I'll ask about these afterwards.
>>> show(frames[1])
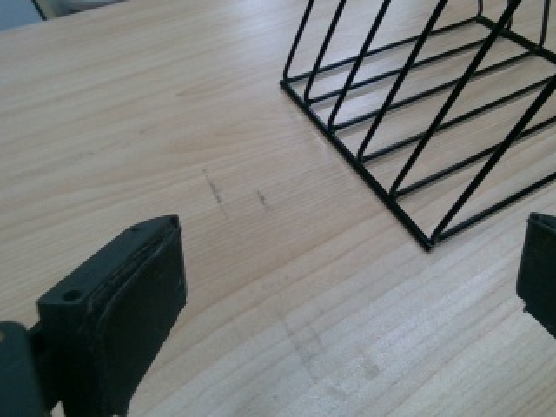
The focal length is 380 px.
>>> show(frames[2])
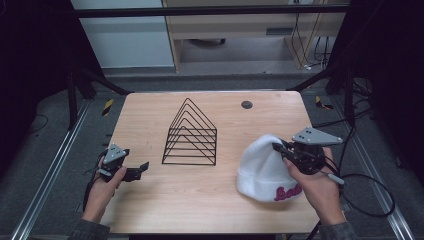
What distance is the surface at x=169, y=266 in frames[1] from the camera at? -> 86 mm
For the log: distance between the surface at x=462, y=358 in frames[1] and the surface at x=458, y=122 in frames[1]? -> 150 mm
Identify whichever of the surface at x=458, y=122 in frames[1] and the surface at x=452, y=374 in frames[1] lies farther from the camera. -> the surface at x=458, y=122 in frames[1]
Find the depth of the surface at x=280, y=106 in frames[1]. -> 255 mm
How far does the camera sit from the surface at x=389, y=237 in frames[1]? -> 183 mm
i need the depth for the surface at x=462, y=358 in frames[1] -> 144 mm
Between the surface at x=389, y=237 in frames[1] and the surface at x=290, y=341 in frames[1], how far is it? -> 70 mm
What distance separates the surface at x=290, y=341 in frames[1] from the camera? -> 157 mm
